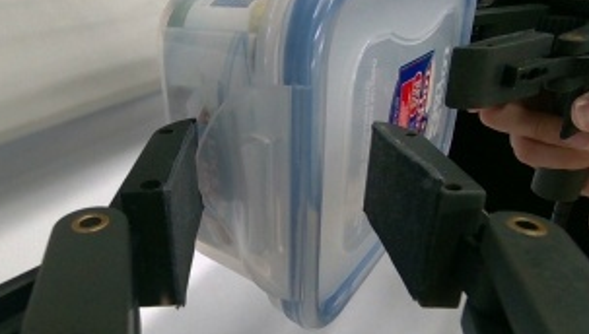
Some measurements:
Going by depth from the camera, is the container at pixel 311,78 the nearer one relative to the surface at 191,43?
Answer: yep
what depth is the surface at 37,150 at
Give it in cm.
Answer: 25.3 centimeters
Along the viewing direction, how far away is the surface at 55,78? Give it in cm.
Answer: 27.5 centimeters
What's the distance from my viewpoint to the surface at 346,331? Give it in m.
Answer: 0.298 meters
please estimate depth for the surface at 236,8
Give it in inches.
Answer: 4.1 inches
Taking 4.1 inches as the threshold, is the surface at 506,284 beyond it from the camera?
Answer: nope
